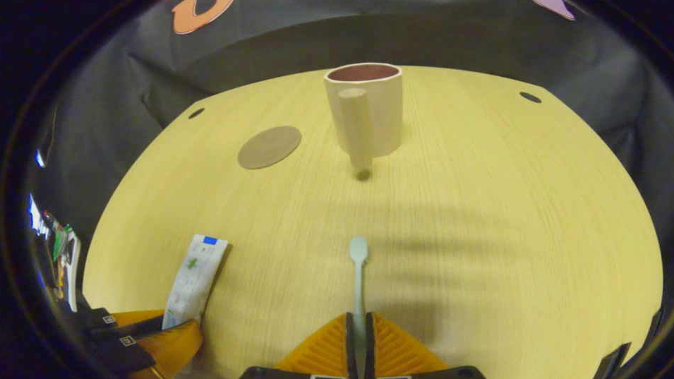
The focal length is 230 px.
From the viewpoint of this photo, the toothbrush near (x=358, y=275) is 15.5 centimeters away.
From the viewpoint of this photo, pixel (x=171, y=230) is 23.5 centimeters away.
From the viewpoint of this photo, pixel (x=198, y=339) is 12.5 centimeters away.
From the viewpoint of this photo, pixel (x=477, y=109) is 29.7 centimeters away.
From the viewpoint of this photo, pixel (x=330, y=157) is 26.0 centimeters away.
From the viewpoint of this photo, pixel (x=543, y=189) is 17.5 centimeters away.
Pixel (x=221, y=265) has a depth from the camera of 18.9 centimeters.
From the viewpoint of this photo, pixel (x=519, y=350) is 8.3 centimeters away.
